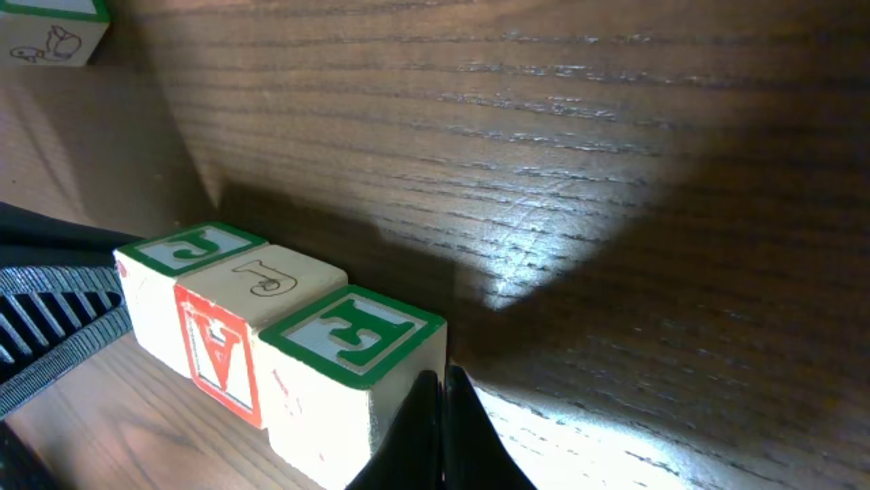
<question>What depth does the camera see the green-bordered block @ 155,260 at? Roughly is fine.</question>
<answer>113 mm</answer>
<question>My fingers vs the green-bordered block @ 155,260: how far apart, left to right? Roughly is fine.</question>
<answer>Left 71 mm</answer>
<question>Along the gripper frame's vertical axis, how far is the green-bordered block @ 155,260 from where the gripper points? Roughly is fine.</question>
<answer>Up 20 mm</answer>
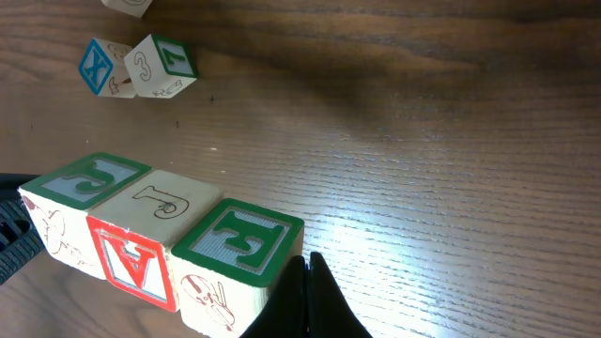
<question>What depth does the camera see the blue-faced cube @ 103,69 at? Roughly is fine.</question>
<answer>212 mm</answer>
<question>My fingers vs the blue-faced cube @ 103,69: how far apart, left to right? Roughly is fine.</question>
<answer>Left 137 mm</answer>
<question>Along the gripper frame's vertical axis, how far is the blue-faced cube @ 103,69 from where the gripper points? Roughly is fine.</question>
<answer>Up 46 mm</answer>
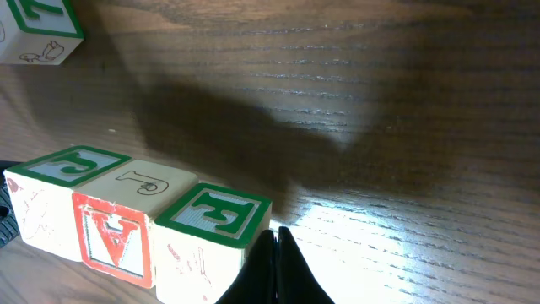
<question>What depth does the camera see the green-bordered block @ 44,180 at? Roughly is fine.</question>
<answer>95 mm</answer>
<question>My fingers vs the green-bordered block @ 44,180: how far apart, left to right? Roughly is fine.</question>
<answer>Left 78 mm</answer>
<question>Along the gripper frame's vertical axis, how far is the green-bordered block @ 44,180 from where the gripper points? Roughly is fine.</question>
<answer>Up 22 mm</answer>
